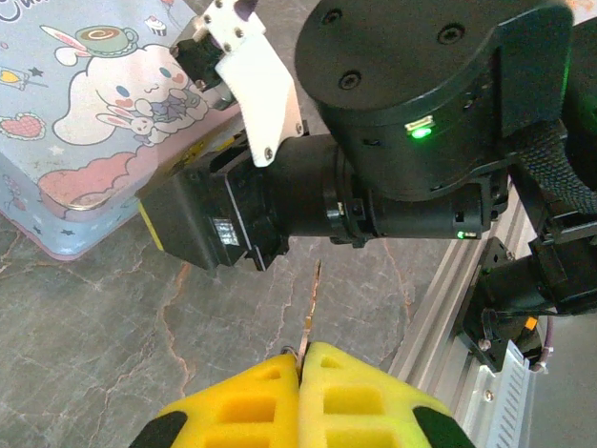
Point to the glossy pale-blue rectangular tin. (x=51, y=120)
